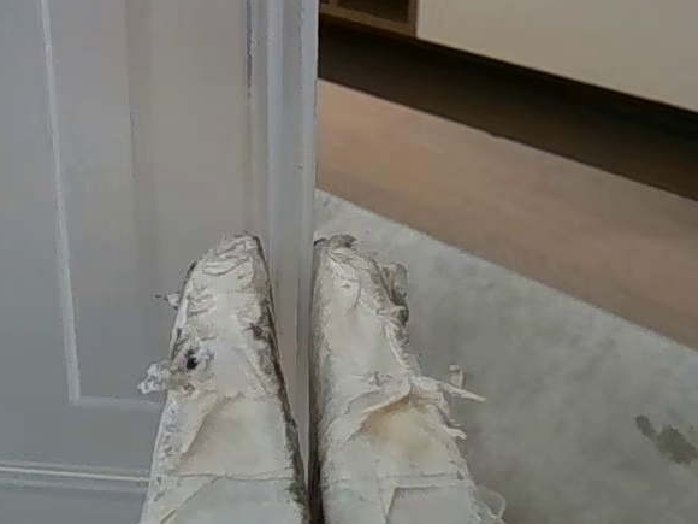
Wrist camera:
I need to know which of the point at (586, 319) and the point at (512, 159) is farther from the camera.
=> The point at (512, 159) is further.
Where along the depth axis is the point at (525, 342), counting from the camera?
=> The camera is 102.0 cm from the point at (525, 342).
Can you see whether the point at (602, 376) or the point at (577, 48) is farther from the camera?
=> That's the point at (577, 48).
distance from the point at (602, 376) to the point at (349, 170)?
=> 54.9 cm
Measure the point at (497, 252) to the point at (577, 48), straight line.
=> That's roughly 37.2 cm.
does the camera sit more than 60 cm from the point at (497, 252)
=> Yes.
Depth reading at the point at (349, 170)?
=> It's about 133.2 cm away.
